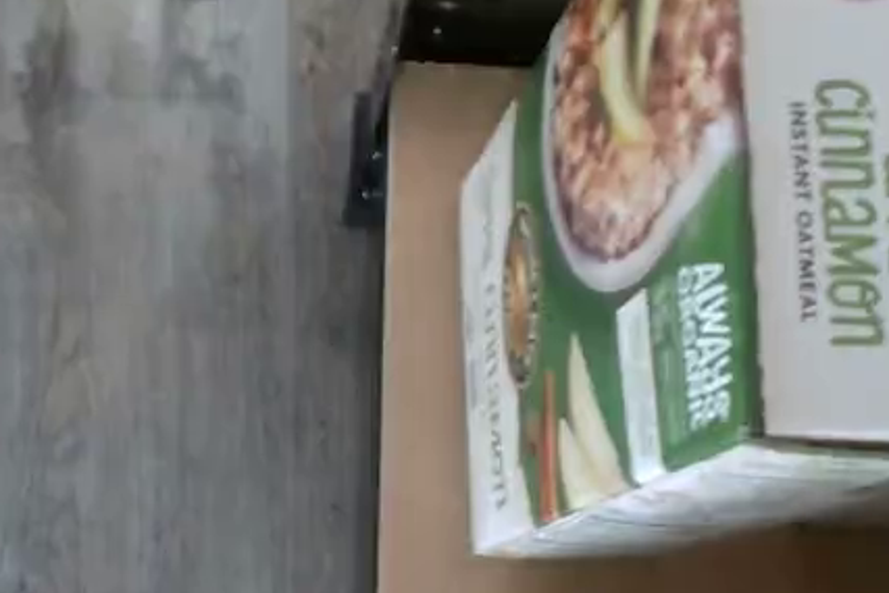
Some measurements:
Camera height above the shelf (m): 0.407
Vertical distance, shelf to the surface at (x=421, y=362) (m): 0.000
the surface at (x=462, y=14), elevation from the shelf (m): 0.028
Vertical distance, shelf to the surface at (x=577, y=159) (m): 0.134
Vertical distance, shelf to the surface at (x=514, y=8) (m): 0.037
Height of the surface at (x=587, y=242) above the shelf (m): 0.139
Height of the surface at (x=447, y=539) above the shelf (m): 0.000
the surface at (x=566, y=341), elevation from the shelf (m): 0.122
